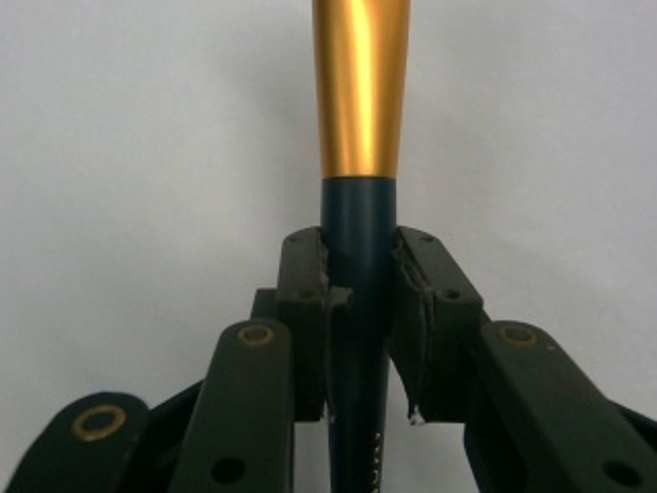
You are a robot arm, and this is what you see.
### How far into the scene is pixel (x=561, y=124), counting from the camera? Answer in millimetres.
Estimated at 151 millimetres.

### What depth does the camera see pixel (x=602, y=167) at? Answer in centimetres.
Close to 14.7 centimetres.

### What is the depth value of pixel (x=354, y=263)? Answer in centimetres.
Around 8.5 centimetres.

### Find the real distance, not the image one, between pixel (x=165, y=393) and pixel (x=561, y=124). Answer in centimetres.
Straight line: 15.9 centimetres.

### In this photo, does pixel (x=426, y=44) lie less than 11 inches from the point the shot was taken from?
yep

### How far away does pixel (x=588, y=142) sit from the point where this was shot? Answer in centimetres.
It's 14.9 centimetres away.

